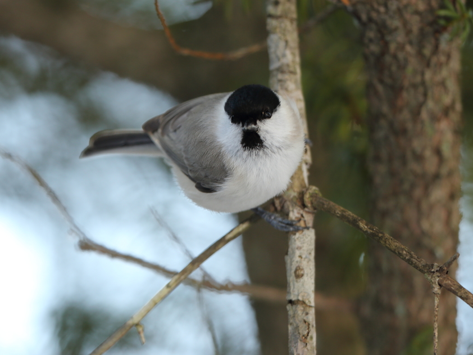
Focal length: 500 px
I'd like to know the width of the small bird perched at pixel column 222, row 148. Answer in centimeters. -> 4.6 centimeters.
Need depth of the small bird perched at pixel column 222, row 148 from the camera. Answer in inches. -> 7.9 inches.
